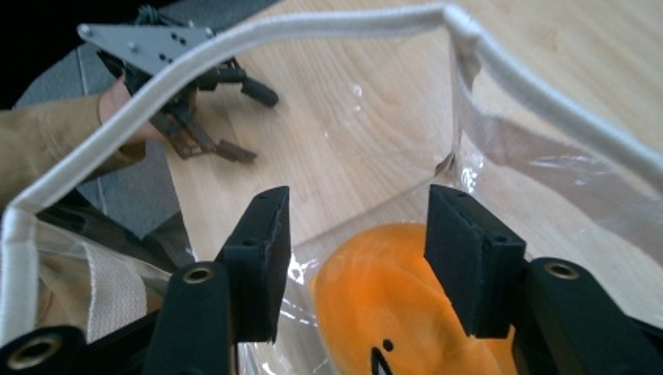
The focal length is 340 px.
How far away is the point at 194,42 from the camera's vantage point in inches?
10.72

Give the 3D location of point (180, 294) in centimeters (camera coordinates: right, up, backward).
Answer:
(-2.7, -1.9, -6.1)

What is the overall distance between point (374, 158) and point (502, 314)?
0.874 ft

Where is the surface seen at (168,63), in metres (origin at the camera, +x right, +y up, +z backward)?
(-0.127, 0.096, -0.263)

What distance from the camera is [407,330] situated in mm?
160

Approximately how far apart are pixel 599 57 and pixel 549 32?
5.2cm

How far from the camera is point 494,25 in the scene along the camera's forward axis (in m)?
0.359

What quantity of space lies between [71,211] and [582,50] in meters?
0.644

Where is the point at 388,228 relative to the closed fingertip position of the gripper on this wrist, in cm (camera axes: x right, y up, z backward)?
(2.6, -1.9, -9.2)

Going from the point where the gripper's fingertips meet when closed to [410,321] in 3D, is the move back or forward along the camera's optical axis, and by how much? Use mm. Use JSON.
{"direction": "forward", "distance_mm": 48}

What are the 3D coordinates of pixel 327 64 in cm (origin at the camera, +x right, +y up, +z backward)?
(-0.4, 14.0, -38.8)

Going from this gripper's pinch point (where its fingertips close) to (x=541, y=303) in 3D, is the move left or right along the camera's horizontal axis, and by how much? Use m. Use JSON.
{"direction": "right", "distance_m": 0.029}

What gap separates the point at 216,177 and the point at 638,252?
1.249 feet

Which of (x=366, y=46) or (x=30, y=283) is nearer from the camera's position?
(x=30, y=283)

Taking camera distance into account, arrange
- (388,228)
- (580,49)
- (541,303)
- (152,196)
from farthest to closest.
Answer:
(152,196)
(580,49)
(388,228)
(541,303)

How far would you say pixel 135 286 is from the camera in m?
0.175

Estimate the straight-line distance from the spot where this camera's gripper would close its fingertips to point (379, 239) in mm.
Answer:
89

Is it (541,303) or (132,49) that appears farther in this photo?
(132,49)

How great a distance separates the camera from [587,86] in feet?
1.032

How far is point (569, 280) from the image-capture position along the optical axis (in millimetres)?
63

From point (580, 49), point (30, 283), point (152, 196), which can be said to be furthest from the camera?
point (152, 196)

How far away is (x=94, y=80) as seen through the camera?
54.13 inches

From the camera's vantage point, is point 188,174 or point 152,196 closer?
point 188,174

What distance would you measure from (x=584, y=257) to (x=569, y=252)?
1.0 cm

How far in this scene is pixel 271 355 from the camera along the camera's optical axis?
291 mm

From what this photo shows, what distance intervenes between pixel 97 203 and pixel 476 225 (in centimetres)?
134.7

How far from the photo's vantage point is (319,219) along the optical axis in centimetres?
32.5
